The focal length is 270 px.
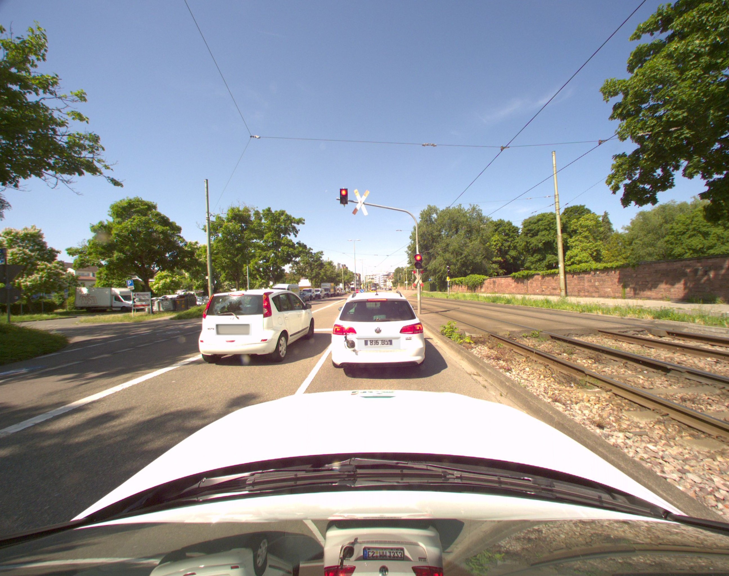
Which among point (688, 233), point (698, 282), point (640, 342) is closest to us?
point (640, 342)

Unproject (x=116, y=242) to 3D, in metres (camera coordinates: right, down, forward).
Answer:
(-20.28, -3.48, 21.88)

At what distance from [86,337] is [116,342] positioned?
392cm

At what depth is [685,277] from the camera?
12.7 meters

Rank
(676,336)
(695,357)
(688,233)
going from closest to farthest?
1. (695,357)
2. (676,336)
3. (688,233)

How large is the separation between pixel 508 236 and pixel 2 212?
86.0 m

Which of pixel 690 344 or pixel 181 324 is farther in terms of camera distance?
pixel 181 324

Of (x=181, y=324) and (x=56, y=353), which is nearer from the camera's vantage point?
(x=56, y=353)

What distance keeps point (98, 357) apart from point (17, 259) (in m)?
34.9

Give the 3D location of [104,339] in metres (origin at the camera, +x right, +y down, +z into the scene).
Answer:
(-10.70, 2.12, 11.00)

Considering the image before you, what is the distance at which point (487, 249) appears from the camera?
2202 inches

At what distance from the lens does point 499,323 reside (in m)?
9.37

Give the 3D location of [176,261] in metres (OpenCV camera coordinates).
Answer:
(-18.80, -2.37, 26.58)

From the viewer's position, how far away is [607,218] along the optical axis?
73.3m

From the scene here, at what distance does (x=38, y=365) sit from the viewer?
6.70m

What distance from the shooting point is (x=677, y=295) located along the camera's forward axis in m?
13.1

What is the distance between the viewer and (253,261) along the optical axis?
3036cm

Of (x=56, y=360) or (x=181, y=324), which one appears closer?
(x=56, y=360)

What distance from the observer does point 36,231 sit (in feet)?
98.7

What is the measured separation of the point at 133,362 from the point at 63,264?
124ft

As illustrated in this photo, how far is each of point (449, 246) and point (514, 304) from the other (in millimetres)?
34825

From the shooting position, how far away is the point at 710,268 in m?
11.7

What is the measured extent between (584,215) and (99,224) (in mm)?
89353
